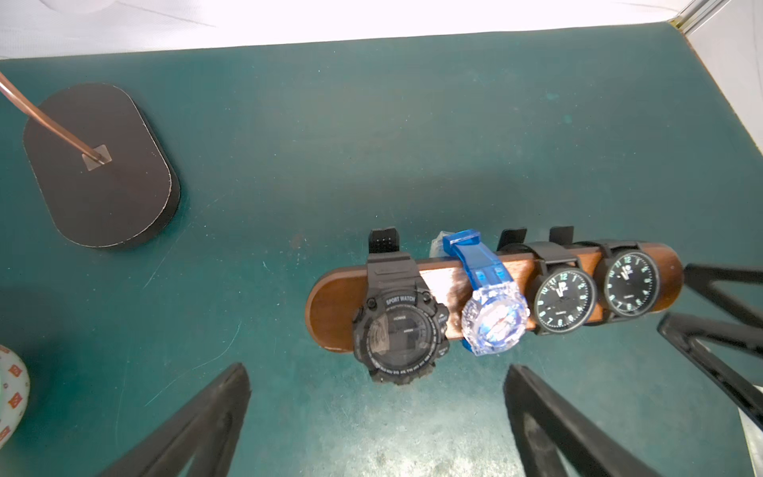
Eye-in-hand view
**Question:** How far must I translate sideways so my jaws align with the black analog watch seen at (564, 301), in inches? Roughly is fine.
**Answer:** Right: 4 in

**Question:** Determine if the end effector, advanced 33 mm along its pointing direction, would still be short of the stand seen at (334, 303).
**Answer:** Yes

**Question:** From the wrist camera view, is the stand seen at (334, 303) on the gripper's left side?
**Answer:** Yes

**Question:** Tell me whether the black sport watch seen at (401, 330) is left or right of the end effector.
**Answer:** Right

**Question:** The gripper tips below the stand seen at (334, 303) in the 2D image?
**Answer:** Yes

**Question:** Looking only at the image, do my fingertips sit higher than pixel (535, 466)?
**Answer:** Yes

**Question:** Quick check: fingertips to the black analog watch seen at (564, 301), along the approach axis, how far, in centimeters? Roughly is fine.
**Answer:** 6 cm

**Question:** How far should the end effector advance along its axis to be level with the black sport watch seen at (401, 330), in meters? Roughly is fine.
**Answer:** 0.04 m

